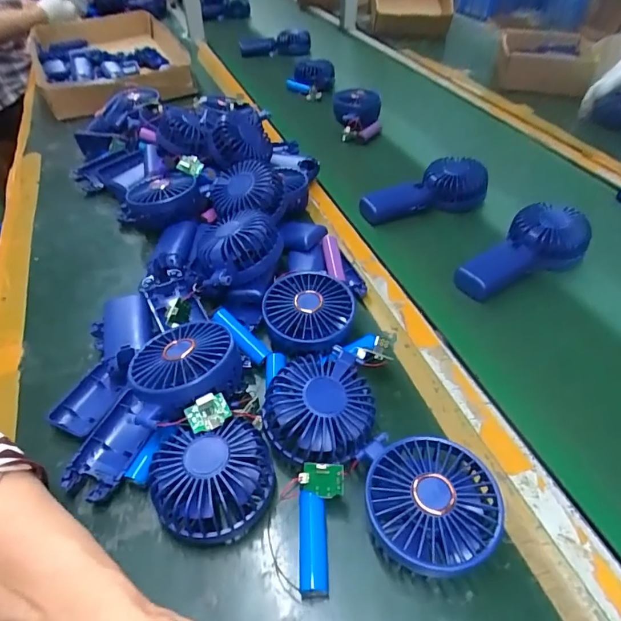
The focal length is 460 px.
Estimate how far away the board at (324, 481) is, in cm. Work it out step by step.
Endpoints: (298, 480), (343, 480)
Physical size ~ 3.2 cm
Apparent size = 343 - 298 = 45 px
Distance = focal length * physical size / apparent size = 460 * 3.2 / 45 = 32.7 cm
